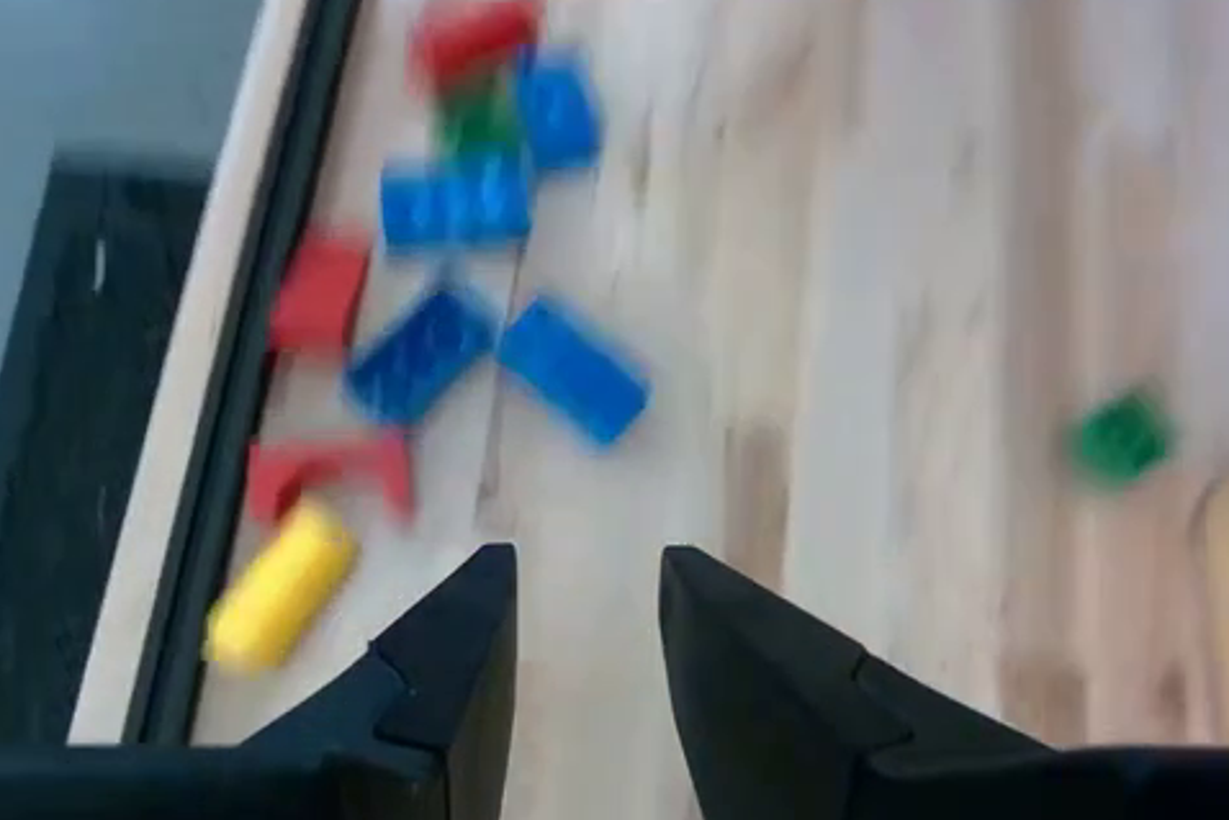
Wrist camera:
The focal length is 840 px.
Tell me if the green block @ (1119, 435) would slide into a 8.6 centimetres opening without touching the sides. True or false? True
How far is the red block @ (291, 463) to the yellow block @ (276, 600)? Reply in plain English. distance from the red block @ (291, 463) to the yellow block @ (276, 600) is roughly 5 centimetres
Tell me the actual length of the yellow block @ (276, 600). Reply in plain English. The true length of the yellow block @ (276, 600), not its pixel size, is 7 centimetres.
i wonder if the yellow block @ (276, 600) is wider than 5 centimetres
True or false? False
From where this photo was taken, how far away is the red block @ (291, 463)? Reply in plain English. The red block @ (291, 463) has a depth from the camera of 32 centimetres.
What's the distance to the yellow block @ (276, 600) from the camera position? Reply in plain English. The yellow block @ (276, 600) has a depth from the camera of 31 centimetres.
